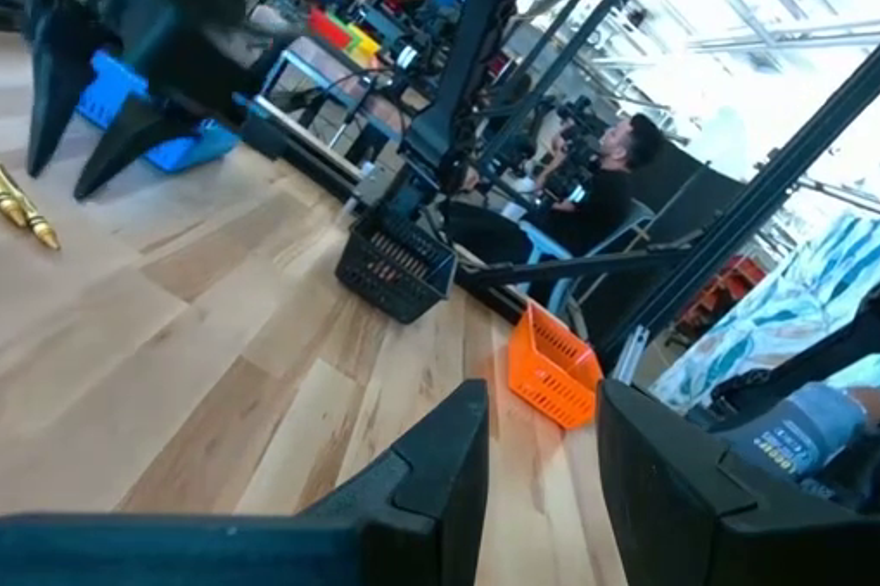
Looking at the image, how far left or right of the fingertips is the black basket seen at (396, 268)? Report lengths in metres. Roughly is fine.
0.11 m left.
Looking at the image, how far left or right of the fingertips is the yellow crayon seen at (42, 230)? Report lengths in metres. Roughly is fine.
0.28 m left.
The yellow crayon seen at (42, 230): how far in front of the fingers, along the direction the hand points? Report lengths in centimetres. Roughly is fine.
22 cm.
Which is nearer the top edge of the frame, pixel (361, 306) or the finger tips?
Pixel (361, 306).
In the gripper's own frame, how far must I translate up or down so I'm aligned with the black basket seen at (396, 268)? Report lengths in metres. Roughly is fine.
0.09 m down.
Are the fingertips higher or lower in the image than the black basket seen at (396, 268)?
Lower.
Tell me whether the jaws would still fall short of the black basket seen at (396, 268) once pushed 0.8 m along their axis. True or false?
False.
